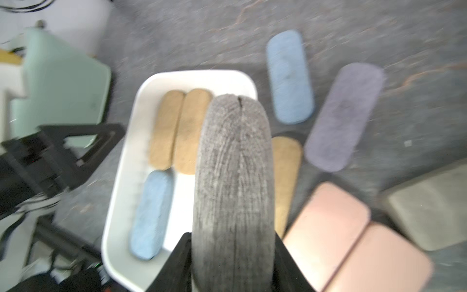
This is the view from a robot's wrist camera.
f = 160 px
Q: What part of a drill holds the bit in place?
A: The chuck
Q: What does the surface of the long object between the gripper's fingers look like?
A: Grey, mottled and streaky
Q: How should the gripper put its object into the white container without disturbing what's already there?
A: Lower it slowly into a clear space and open the fingers only once it is resting steadily.
Q: Which is farther out, the blue case @ (x=289, y=76) or the white storage box @ (x=121, y=177)? Tell me briefly.
A: The white storage box, I'd say.
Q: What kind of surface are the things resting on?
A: They are on a dark grey surface with lighter and brownish streaks.
